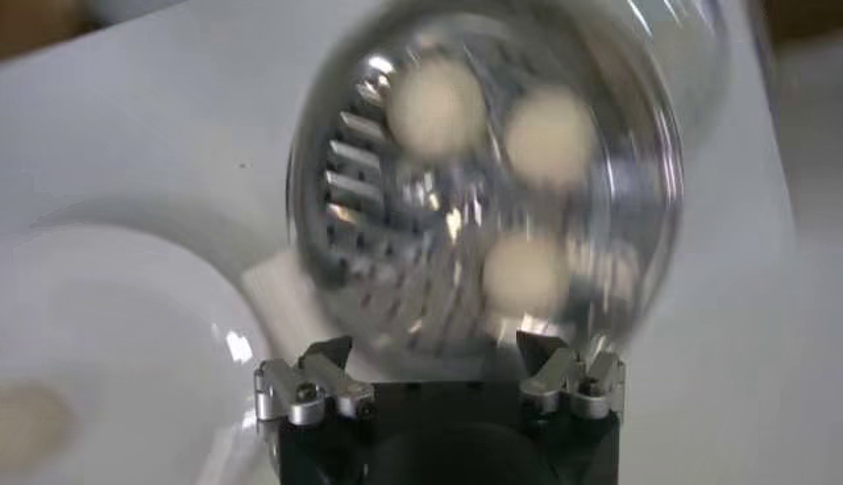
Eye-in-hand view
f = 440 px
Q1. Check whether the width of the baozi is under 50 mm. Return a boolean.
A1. false

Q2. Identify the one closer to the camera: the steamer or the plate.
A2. the steamer

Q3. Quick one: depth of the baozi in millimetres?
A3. 315 mm

